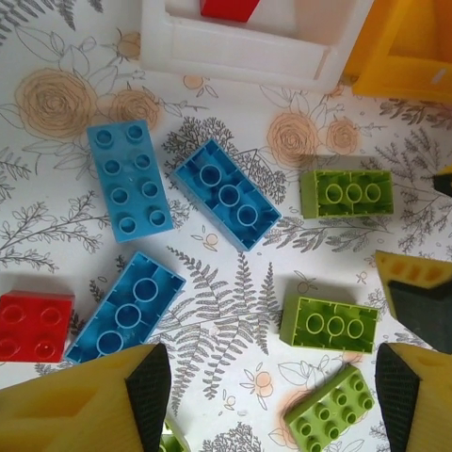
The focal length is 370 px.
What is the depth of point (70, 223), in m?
0.204
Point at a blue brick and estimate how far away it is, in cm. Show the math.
Position in the image: (127, 315)
Endpoints: (101, 302), (149, 335)
Span in pixels = √((149 - 101)² + (335 - 302)²) = 58 px
Physical span ≈ 3.1 cm
Depth = focal length × physical span / span in pixels = 370 × 3.1 / 58 = 19.8 cm
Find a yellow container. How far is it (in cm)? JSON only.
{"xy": [437, 51], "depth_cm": 31.3}
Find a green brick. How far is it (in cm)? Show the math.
Position in the image: (314, 324)
Endpoints: (325, 349), (332, 301)
Span in pixels = √((332 - 325)² + (349 - 301)²) = 49 px
Physical span ≈ 3.1 cm
Depth = focal length × physical span / span in pixels = 370 × 3.1 / 49 = 23.4 cm
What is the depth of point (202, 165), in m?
0.218
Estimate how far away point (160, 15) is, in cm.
17.8
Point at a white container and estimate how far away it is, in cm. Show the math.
Position in the image: (295, 44)
Endpoints: (141, 46), (352, 46)
Span in pixels = 352 - 141 = 211 px
Physical span ≈ 12.1 cm
Depth = focal length × physical span / span in pixels = 370 × 12.1 / 211 = 21.2 cm
